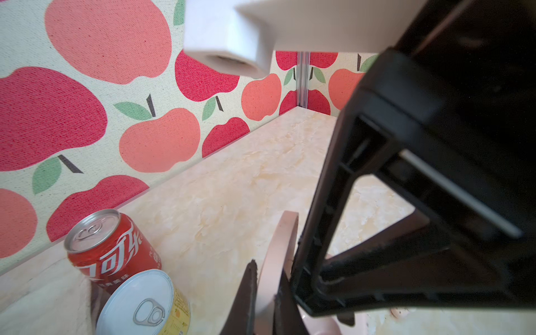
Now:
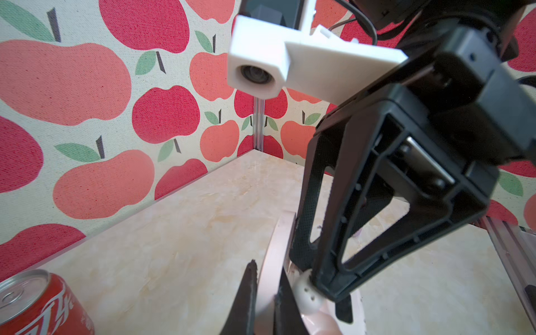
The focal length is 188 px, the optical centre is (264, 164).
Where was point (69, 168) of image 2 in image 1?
[128, 125]
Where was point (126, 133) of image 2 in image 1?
[172, 91]
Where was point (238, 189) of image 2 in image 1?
[282, 148]
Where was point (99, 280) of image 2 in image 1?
[161, 223]
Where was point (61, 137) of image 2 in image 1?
[118, 96]
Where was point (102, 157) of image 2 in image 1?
[153, 115]
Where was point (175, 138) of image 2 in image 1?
[217, 95]
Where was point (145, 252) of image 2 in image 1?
[197, 203]
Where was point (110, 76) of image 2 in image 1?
[150, 29]
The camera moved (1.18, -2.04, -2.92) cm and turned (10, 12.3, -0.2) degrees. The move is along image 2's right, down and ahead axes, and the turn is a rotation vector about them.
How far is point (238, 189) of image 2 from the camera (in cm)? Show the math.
Match in image 1: (282, 148)
Lens distortion: small
Corrected for the turn = (282, 148) rotated by (-10, -12.3, 0.2) degrees = (241, 181)
Disparity in y = 181 − 189 = -8 px, too small to triangulate
Depth ≈ 54.5 cm
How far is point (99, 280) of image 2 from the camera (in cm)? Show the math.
Match in image 1: (161, 223)
Lens distortion: small, but non-square pixels can throw off triangulation
Depth ≈ 31.3 cm
